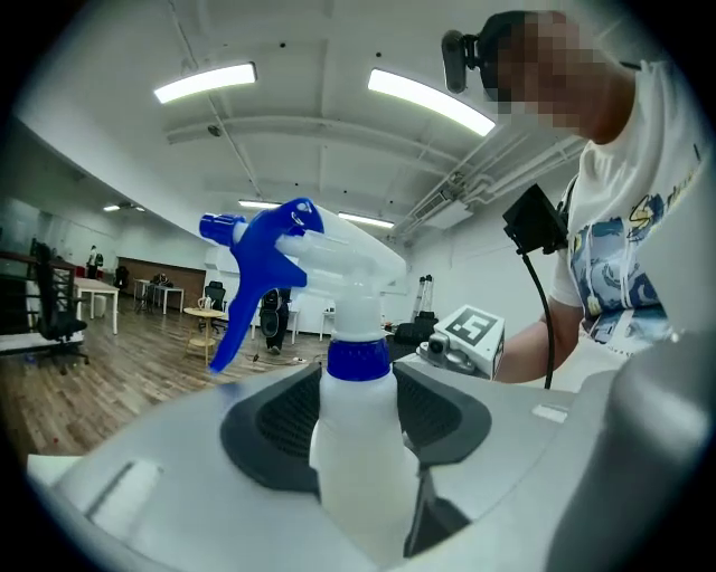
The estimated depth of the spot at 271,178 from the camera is 2.90 meters.
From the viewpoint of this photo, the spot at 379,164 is 2.46 meters away.
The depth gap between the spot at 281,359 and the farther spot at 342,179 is 0.42 meters.
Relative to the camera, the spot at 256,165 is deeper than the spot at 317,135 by 0.69 meters.
